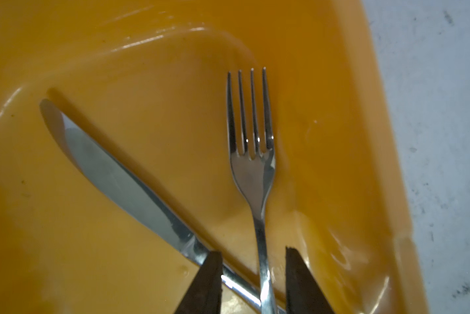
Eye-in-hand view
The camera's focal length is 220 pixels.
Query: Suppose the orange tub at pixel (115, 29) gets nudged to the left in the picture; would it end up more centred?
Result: no
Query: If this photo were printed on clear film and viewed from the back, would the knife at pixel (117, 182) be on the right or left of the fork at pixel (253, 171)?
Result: right
